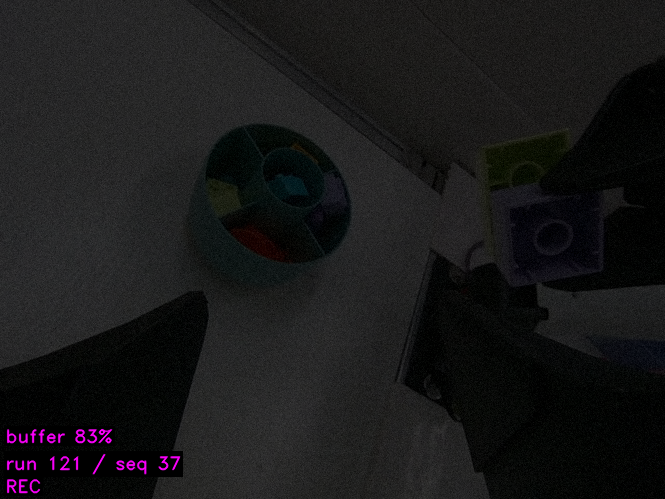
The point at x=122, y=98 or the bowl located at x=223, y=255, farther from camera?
point at x=122, y=98
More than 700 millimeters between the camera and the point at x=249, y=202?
no
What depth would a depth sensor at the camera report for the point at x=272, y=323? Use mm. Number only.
433
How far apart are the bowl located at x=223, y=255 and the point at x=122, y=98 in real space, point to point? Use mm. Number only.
225
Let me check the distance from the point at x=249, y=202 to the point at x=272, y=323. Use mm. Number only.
136
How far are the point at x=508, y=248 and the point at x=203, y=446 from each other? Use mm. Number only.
328
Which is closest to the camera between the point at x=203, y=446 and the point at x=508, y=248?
point at x=508, y=248
